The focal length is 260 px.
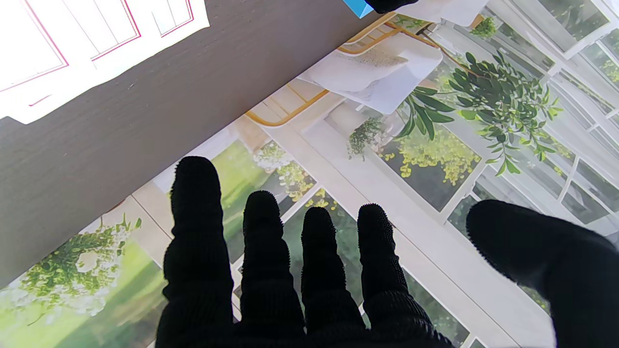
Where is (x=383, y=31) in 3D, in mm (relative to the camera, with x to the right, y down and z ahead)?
(172, -357, 670)

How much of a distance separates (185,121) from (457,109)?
57.2 centimetres

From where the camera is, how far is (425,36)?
689mm

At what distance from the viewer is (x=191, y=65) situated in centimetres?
31.1

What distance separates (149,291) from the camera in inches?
17.08

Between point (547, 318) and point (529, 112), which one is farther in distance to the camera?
point (529, 112)

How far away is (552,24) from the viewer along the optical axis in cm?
77.7

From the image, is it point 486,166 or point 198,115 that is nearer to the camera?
point 198,115

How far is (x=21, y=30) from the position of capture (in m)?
0.154

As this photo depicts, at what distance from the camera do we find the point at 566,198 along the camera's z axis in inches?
22.85

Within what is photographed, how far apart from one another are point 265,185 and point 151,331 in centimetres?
29.9

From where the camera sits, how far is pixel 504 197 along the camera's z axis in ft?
1.812

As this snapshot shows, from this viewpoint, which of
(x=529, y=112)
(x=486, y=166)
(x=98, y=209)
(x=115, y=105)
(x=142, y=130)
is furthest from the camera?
(x=529, y=112)

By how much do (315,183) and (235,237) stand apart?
0.176 metres

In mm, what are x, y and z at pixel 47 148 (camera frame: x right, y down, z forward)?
(-254, -22, 246)

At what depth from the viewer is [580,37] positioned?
2.560 feet

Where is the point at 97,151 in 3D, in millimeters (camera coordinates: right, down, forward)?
(-255, -23, 306)

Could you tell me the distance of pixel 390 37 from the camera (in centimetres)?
66.4

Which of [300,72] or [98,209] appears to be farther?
[300,72]

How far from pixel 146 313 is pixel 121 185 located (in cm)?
21.3

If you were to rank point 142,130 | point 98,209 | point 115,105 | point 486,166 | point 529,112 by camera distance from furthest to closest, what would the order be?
point 529,112, point 486,166, point 98,209, point 142,130, point 115,105

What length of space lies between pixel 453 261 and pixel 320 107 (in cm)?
40.1

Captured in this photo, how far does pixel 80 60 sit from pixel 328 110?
424 millimetres
